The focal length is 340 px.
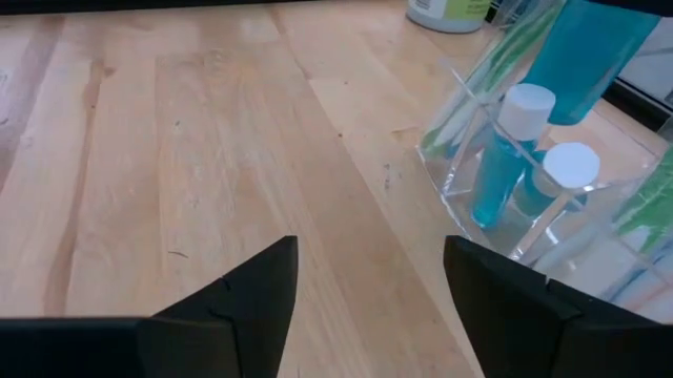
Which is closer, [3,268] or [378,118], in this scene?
[3,268]

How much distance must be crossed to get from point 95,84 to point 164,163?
0.134 metres

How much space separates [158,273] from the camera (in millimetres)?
190

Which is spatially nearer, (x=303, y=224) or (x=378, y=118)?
(x=303, y=224)

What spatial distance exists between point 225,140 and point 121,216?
9.3 cm

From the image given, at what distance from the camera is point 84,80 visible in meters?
0.309

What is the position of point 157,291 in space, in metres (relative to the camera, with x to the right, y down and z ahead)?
(-0.098, 0.055, 0.183)

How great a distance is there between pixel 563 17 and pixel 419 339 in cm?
17.5

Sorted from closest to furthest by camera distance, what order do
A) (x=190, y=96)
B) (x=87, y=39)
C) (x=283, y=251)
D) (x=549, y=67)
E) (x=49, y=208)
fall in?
(x=283, y=251), (x=549, y=67), (x=49, y=208), (x=190, y=96), (x=87, y=39)

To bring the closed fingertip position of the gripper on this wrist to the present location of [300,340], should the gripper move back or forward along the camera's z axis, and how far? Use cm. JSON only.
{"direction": "forward", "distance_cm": 6.4}

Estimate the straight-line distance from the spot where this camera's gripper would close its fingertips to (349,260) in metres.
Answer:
0.101

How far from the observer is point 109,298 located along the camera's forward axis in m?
0.178

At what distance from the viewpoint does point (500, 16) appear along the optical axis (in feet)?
1.545

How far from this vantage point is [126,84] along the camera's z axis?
0.310m

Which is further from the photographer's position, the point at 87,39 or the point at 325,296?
the point at 87,39

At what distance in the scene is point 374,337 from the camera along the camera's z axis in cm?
17.7

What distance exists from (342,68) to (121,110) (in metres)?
0.213

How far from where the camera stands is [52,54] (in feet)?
1.098

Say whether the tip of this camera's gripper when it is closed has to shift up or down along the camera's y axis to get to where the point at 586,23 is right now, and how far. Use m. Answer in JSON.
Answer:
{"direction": "up", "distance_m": 0.095}

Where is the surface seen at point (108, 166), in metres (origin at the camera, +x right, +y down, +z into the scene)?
(-0.163, -0.017, 0.241)

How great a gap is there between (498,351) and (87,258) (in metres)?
0.213

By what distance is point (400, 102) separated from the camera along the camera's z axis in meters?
0.329

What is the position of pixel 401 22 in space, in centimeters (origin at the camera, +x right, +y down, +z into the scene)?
(8.7, -23.1, 46.4)

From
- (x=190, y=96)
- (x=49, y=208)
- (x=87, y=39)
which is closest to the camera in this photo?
(x=49, y=208)

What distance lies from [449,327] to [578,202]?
0.295ft

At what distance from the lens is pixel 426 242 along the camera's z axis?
0.221m

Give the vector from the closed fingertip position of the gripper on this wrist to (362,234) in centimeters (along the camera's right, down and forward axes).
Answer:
(0.5, 1.0, 11.1)
